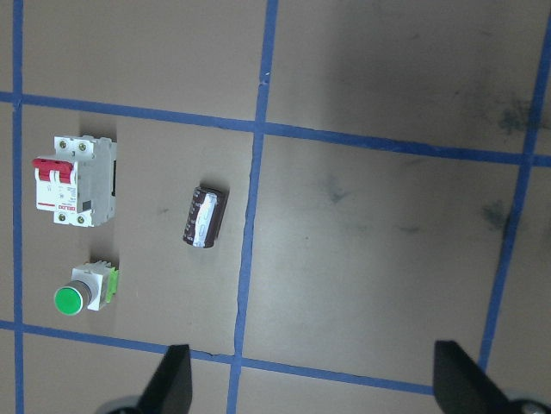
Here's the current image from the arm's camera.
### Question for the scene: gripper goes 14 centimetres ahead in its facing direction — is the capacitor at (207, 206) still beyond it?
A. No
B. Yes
B

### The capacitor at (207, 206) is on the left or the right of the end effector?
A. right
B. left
B

